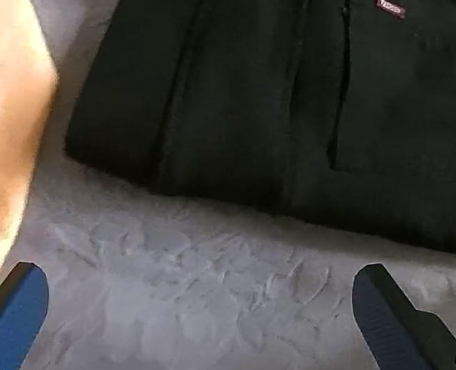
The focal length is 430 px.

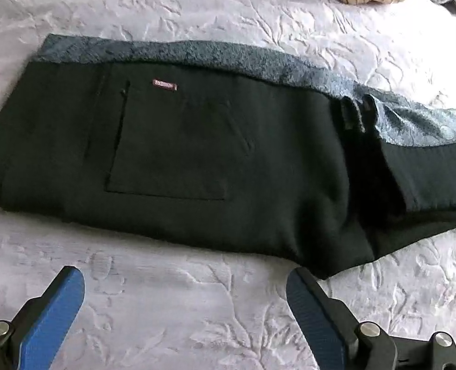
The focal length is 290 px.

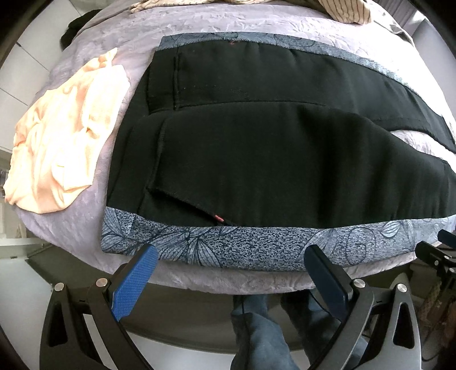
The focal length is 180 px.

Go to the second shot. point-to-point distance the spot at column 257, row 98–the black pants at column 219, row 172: 8 cm
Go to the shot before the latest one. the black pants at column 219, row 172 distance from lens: 23 cm
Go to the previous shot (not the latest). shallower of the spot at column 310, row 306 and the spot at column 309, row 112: The spot at column 310, row 306
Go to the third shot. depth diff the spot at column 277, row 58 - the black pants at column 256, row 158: 3 cm
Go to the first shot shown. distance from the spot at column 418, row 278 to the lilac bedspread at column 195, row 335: 12 cm
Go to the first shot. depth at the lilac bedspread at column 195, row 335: 20 cm
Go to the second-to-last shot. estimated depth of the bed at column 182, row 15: 28 cm
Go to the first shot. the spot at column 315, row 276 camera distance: 21 cm
